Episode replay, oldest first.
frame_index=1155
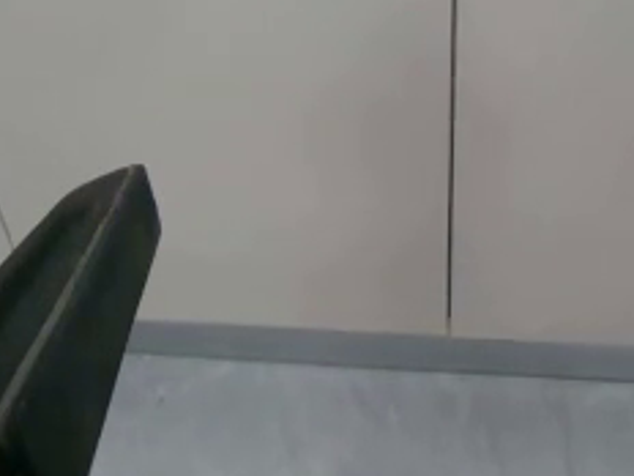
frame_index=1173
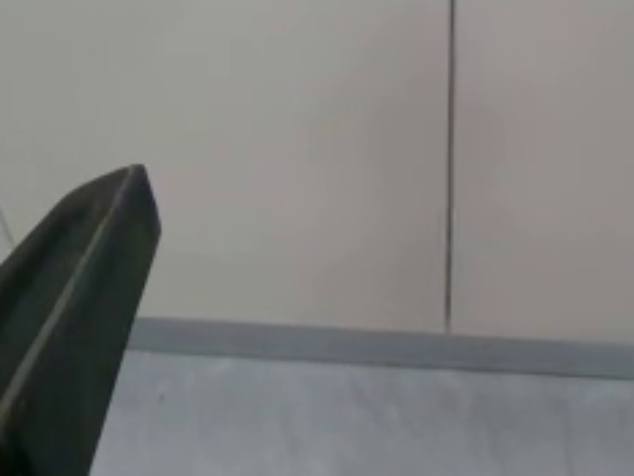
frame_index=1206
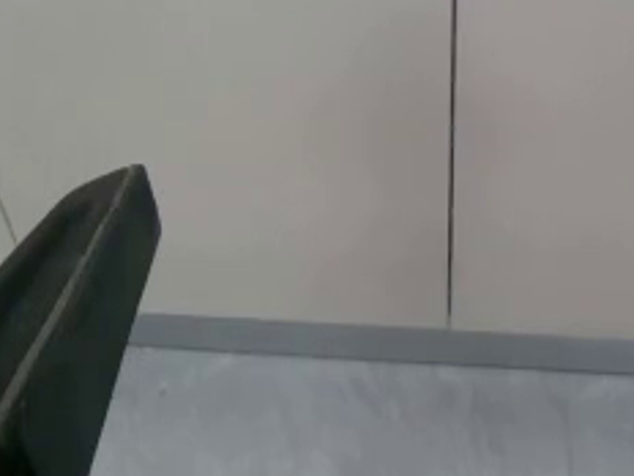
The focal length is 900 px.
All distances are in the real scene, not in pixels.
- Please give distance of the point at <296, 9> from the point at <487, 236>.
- Approx. 0.270 m
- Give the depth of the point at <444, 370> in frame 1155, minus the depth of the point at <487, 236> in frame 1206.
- 0.196 m
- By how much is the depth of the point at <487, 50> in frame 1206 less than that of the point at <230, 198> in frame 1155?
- 0.137 m
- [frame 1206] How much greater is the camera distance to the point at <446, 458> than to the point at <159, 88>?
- Approx. 0.175 m
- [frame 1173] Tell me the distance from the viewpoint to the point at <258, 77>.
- Approx. 0.718 m
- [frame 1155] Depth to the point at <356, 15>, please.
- Approx. 0.663 m
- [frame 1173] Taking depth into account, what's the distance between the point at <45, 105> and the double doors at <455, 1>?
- Approx. 0.354 m
